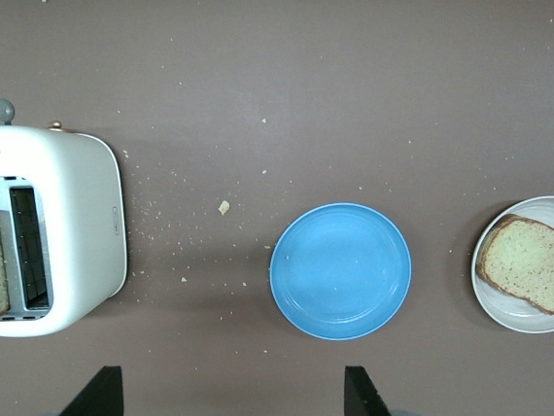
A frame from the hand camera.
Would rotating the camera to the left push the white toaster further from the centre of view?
No.

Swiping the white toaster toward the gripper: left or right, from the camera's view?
Right.

